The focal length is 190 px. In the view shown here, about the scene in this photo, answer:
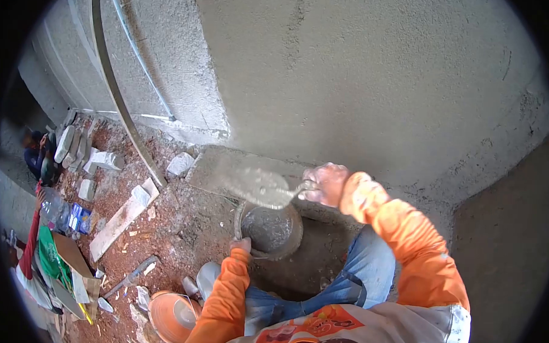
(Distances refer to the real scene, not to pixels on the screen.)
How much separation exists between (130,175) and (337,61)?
1266mm

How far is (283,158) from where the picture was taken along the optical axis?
0.931 m

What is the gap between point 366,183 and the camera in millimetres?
290

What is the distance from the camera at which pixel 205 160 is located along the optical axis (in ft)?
3.253

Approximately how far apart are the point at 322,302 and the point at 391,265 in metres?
0.213

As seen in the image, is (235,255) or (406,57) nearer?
(406,57)

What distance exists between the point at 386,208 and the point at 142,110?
1350 mm

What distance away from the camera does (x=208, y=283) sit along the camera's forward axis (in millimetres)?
435

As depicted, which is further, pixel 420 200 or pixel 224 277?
pixel 420 200

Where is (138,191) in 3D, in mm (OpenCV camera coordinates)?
(-733, 97, 801)

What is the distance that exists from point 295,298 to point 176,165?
0.968 meters

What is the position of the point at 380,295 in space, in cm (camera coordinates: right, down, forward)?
(28.3, 33.4, 36.0)

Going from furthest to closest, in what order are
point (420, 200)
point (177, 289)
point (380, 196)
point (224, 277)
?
point (420, 200) > point (177, 289) > point (224, 277) > point (380, 196)

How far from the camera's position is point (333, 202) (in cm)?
31.1

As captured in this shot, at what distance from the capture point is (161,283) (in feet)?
2.157

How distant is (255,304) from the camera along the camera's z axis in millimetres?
418

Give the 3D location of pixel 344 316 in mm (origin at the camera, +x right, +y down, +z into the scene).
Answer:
(125, 265, 247)

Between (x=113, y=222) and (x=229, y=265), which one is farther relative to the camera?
(x=113, y=222)

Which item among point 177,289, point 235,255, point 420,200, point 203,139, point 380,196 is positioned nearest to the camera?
point 380,196

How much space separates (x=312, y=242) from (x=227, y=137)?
0.655 m

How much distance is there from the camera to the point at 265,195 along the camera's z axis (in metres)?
0.358

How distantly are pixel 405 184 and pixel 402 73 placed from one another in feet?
1.976

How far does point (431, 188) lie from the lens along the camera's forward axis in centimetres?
67.8
